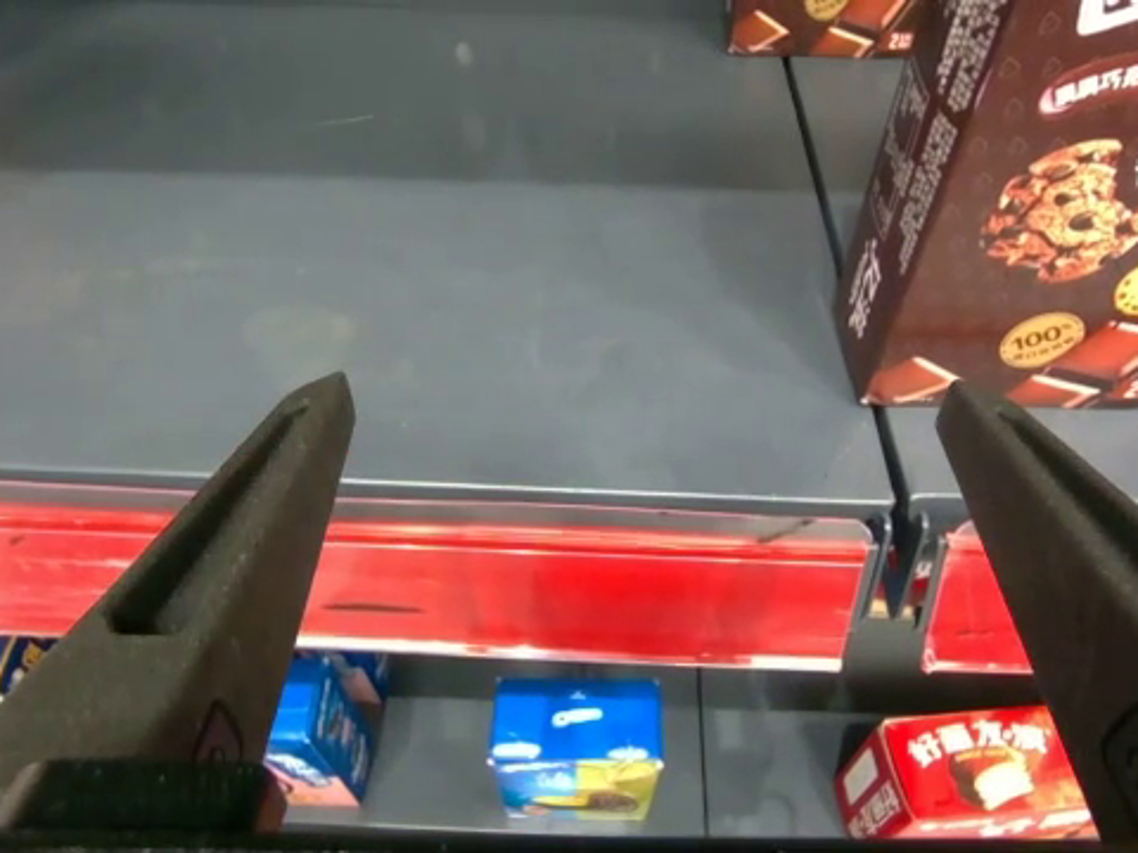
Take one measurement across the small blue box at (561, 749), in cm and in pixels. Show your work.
Real size ~ 9.8 cm
Opposite edges: (489, 749), (662, 749)
Size in pixels = 662 - 489 = 173 px
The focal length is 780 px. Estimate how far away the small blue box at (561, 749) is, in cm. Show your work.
Distance from the camera = focal length * real size / size in pixels = 780 * 9.8 / 173 = 44.2 cm
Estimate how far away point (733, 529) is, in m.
0.196
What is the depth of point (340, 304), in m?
0.248
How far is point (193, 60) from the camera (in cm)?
34.9
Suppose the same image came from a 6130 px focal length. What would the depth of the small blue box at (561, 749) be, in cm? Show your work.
Distance from the camera = focal length * real size / size in pixels = 6130 * 9.8 / 173 = 347.2 cm
